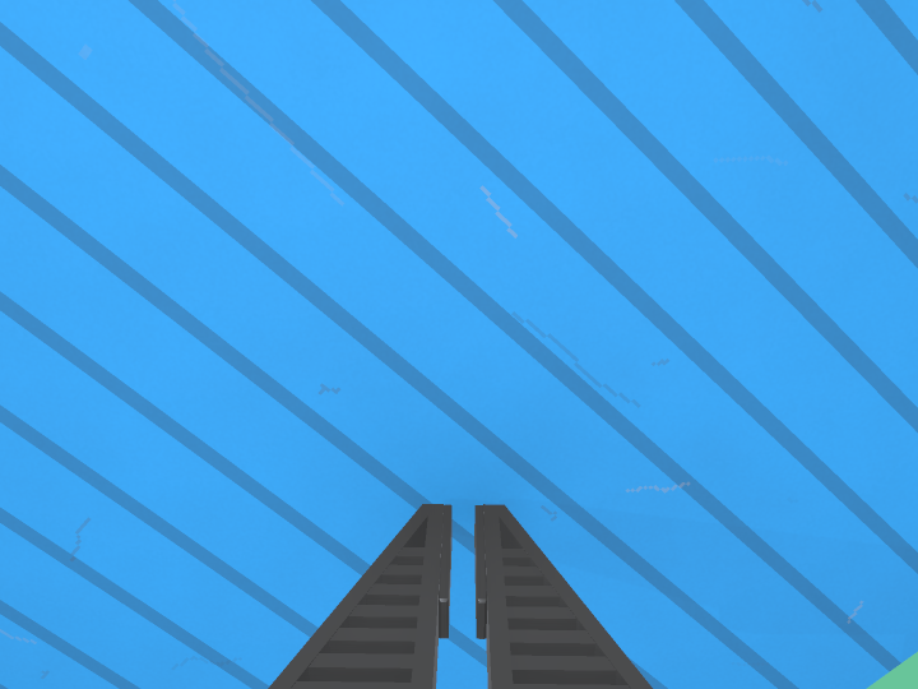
[request] Measure how far point column 765, row 609 sits above or below the gripper's centerline in the wrist view. Report lengths in meters.
[reply] down by 0.024
[request] Could you estimate how far point column 810, row 545 is from the fingertips of the gripper in meters? Number only.
[reply] 0.070
[request] How much space is there between your fingertips and point column 891, row 505 in meters? Number only.
[reply] 0.084
[request] Does aligning the hand with point column 765, row 609 involve moving right?
[reply] yes
[request] How far should I advance the hand so its fingertips are level with point column 765, row 609 in meters? Number only.
[reply] 0.006
